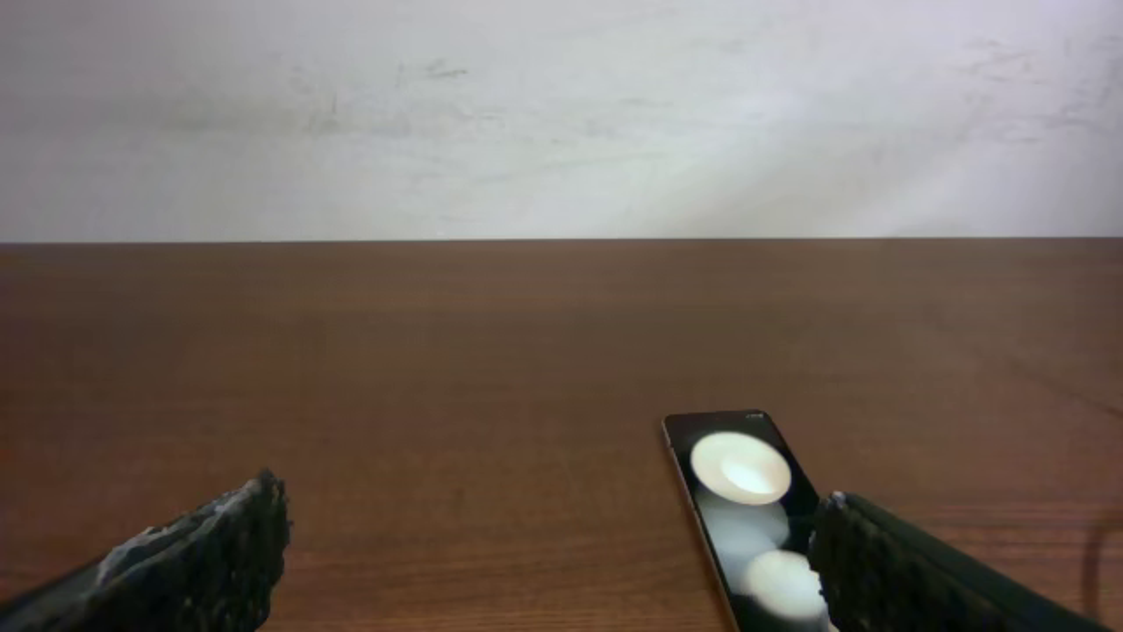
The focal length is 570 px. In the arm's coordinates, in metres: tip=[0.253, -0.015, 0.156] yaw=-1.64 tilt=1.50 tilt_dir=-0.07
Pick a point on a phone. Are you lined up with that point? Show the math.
Phone: at (758, 532)
Going straight down, the gripper lands: below the image
Offset right in the image: about 0.101 m
Offset up in the image: about 0.130 m
Image right, in the arm's axes = (cos(yaw), sin(yaw)) = (cos(-1.64), sin(-1.64)) = (-0.069, -0.998)
Image up, in the arm's axes = (-sin(yaw), cos(yaw)) = (0.998, -0.069)
Move = offset right * image right + offset up * image up = 0.101 * (-0.069, -0.998) + 0.130 * (0.998, -0.069) = (0.123, -0.110) m
New position = tip + move = (0.253, -0.015) + (0.123, -0.110) = (0.376, -0.125) m
Length of the move = sqrt(0.123^2 + (-0.110)^2) = 0.165 m
Lined up (within 0.02 m)? 0.165 >= 0.02, so no
